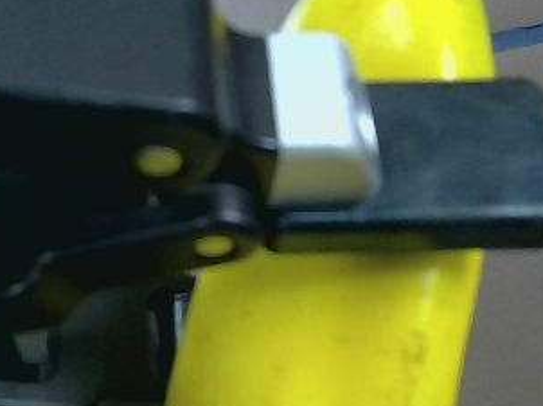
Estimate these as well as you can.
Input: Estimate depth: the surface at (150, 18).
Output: 0.083 m.
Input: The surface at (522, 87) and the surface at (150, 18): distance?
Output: That's roughly 0.060 m.
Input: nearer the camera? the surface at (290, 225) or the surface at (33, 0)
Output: The surface at (33, 0), I think.
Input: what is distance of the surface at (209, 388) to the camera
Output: Roughly 0.123 m.
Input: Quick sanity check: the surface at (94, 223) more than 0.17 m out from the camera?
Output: No.
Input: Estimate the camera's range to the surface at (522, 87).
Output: Roughly 0.121 m.
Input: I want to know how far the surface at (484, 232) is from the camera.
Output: Looks like 0.112 m.
